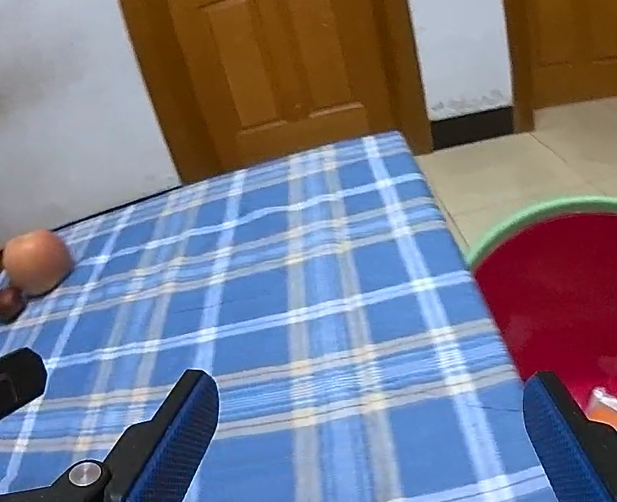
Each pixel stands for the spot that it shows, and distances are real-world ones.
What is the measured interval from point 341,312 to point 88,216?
5.944ft

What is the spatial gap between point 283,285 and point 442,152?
5.023ft

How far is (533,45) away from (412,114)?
0.670 meters

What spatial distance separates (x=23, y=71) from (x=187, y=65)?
0.678 m

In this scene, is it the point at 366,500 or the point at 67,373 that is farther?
the point at 67,373

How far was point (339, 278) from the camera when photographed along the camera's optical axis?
1.085 ft

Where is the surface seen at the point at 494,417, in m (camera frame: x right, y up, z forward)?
(0.089, -0.082, 0.206)

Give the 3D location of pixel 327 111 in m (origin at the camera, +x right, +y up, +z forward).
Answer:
(0.068, 0.571, 1.872)

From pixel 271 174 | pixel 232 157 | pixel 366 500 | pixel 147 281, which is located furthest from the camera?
pixel 232 157

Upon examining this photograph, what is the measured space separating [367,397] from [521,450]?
0.283 ft

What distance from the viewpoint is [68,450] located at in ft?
0.856

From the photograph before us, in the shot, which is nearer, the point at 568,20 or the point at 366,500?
the point at 366,500

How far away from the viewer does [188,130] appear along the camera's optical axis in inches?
70.37

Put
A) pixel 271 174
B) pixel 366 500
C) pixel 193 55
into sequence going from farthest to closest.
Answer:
pixel 193 55 → pixel 271 174 → pixel 366 500

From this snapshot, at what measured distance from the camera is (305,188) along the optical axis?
463 millimetres

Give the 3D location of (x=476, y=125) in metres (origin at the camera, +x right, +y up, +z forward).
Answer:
(0.638, 0.491, 1.691)

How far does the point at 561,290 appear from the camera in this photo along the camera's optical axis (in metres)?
0.373

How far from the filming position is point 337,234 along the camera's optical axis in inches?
14.84

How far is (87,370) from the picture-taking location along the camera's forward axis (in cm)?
32.4

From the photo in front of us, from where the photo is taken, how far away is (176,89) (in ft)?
5.589

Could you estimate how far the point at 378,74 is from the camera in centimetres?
177.9

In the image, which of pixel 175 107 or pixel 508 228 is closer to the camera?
pixel 508 228

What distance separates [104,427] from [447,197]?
1.350 metres
